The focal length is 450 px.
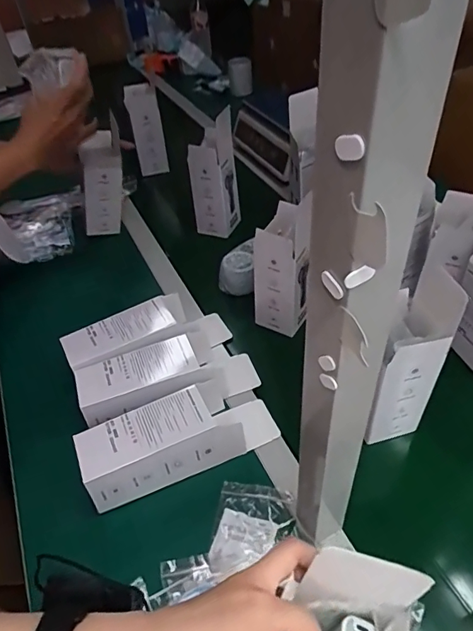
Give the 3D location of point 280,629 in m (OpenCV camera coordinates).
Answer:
(0.026, 0.186, 0.270)

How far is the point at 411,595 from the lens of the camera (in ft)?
0.954

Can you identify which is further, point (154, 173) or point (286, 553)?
point (154, 173)

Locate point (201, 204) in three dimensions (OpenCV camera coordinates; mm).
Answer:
(-68, -216, 881)

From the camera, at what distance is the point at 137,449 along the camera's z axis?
0.537m

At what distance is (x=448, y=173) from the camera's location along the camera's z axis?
613 millimetres

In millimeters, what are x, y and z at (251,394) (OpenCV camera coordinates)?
(22, 114, 654)

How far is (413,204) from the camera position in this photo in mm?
217

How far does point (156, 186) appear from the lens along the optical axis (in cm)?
116.5

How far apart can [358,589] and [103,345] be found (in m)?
0.473

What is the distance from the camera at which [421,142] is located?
194 millimetres

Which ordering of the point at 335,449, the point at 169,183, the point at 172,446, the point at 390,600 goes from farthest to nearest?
the point at 169,183
the point at 172,446
the point at 335,449
the point at 390,600

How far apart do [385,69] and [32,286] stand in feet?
2.989

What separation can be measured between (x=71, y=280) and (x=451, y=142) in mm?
749

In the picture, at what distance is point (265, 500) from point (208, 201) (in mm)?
557

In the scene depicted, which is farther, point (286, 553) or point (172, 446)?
point (172, 446)

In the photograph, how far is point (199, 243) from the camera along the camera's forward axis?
0.944 metres

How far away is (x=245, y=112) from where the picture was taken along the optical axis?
45.90 inches

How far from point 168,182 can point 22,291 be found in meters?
0.466

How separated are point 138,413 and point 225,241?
0.470 metres

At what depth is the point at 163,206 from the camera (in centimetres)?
121.8

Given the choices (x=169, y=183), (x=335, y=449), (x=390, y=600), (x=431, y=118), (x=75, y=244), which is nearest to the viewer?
(x=431, y=118)
